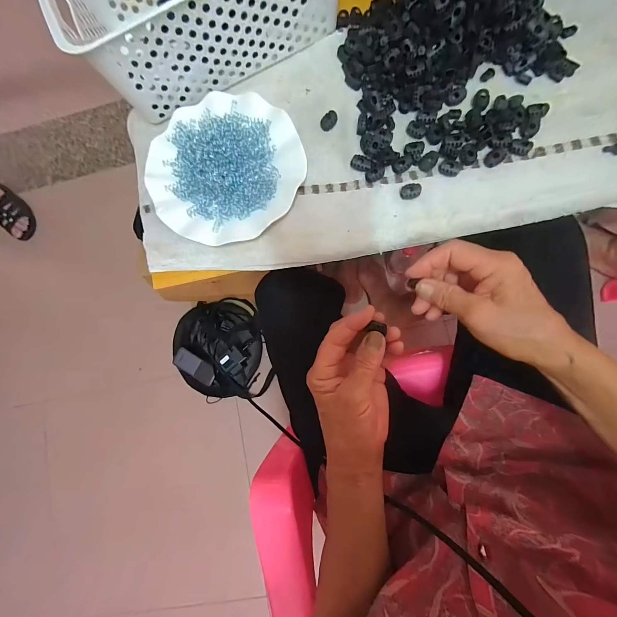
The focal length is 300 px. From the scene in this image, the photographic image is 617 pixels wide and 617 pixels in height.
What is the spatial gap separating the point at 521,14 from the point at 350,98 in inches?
7.62

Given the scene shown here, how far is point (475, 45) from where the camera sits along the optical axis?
33.2cm

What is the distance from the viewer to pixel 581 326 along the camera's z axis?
367 mm

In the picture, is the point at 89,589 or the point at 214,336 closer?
the point at 214,336

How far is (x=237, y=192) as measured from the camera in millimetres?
340

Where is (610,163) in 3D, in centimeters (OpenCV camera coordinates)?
(32.6, -15.7, 32.4)

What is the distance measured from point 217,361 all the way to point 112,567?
44.34 inches

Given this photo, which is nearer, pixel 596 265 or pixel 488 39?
pixel 488 39

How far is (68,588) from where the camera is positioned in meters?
1.131

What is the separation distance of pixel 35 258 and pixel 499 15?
1720mm

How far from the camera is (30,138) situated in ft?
3.322

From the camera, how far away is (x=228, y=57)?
341 mm

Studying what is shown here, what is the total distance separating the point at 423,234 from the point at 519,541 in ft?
0.966

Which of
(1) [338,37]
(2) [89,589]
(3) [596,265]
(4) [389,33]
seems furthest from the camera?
(2) [89,589]

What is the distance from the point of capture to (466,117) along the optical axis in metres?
0.340

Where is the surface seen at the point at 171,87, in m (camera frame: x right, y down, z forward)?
(-0.159, -0.256, 0.348)

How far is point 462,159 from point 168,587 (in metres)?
1.826

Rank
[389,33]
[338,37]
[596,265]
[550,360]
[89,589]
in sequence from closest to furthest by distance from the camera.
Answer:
1. [550,360]
2. [389,33]
3. [338,37]
4. [596,265]
5. [89,589]

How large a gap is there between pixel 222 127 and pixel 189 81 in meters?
0.073

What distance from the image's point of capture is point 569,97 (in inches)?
13.24

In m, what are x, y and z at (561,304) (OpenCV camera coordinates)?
(0.319, -0.005, 0.378)

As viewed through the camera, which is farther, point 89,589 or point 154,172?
point 89,589

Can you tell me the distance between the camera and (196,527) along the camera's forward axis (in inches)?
55.32
